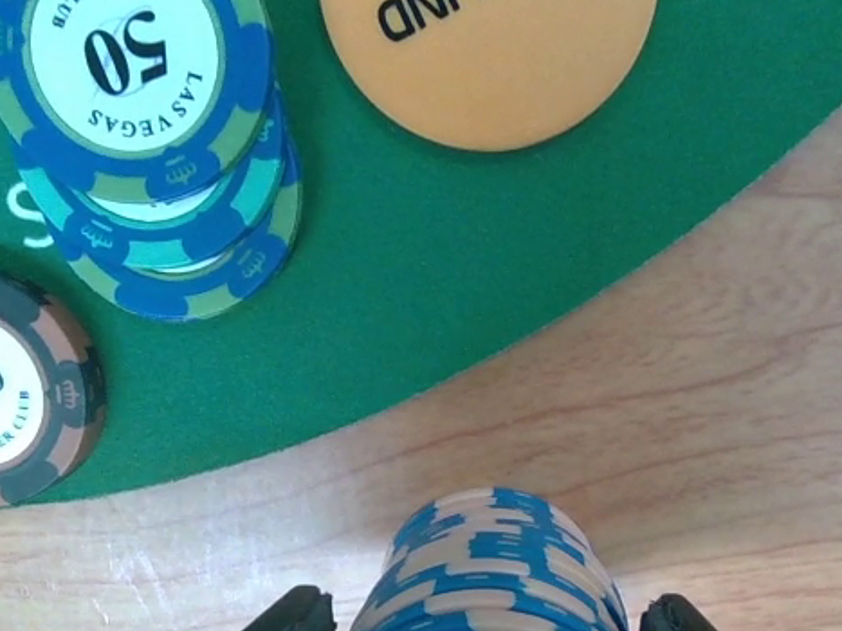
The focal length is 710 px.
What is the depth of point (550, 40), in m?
0.102
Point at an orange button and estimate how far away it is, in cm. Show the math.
Location: (485, 49)
Edges: (338, 51), (639, 51)
Size in the image = 639 - 338 = 301 px
Real size ≈ 4.4 cm
Distance = focal length · real size / size in the image = 710 · 4.4 / 301 = 10.4 cm
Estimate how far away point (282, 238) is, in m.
0.106
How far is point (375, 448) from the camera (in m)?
0.123
